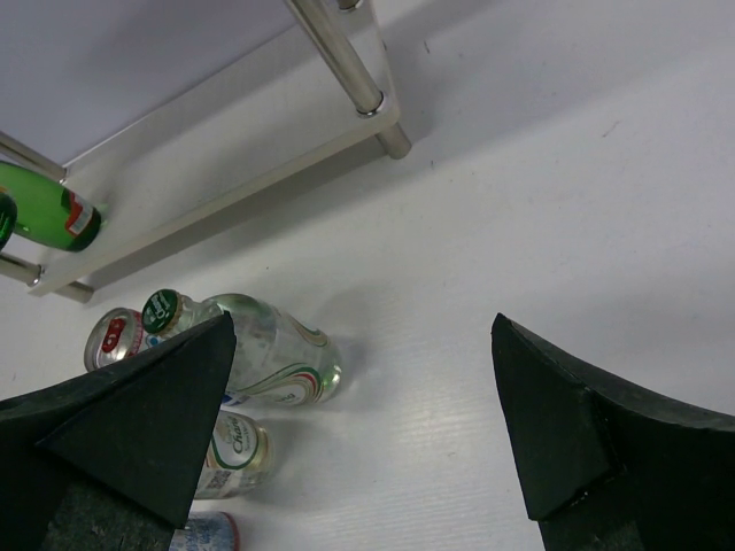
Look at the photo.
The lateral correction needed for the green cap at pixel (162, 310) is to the left.
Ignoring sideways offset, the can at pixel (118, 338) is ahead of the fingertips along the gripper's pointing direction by 3.3 in.
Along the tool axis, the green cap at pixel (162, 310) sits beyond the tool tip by 2.4 in.
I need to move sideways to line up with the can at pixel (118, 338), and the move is 7.0 in left.
